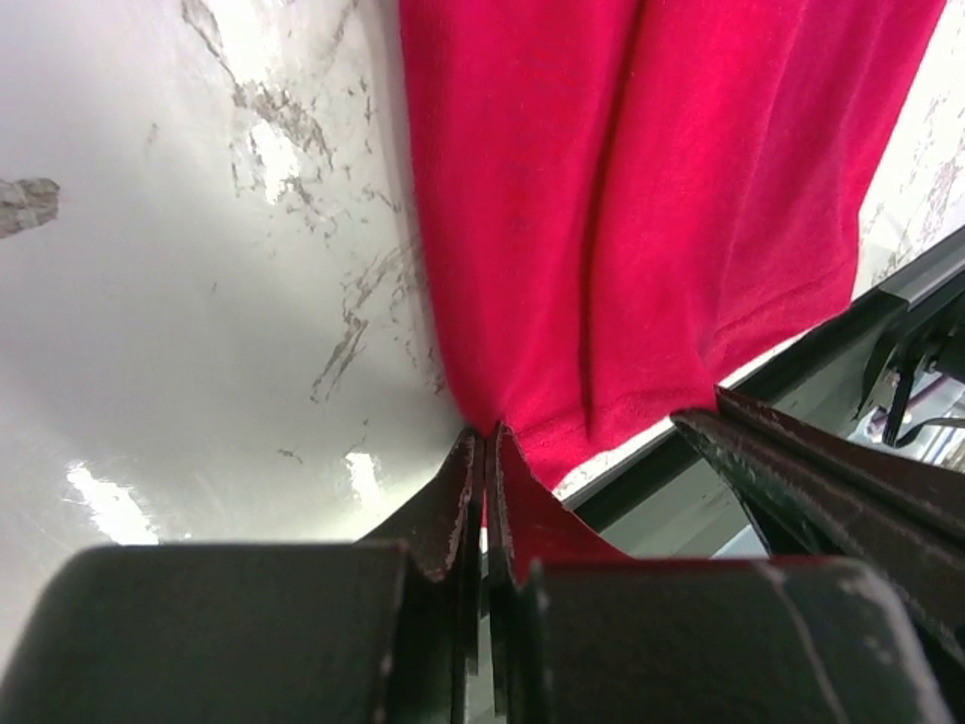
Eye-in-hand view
Question: Report the distance the red cloth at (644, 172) lies ahead of the fingertips along the gripper's heading. Answer in mm.
Answer: 30

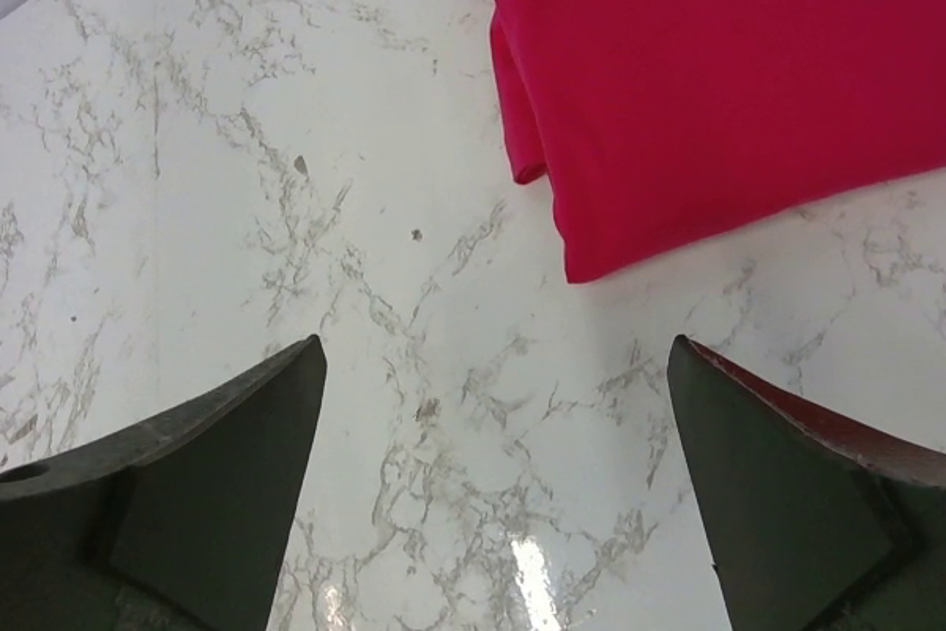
Question: Report the distance the red cloth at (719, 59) lies ahead of the fingertips along the gripper's heading. Answer in mm.
Answer: 125

